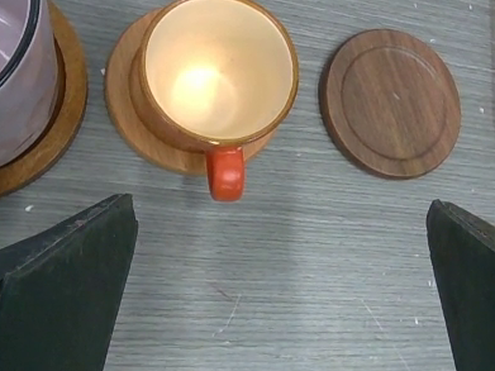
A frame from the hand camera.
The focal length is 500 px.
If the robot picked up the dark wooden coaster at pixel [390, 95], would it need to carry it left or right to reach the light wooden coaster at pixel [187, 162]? left
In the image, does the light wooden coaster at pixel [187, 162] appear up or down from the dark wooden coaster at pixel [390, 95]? down
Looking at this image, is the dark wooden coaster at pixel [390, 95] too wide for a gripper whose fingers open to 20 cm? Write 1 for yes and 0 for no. 0
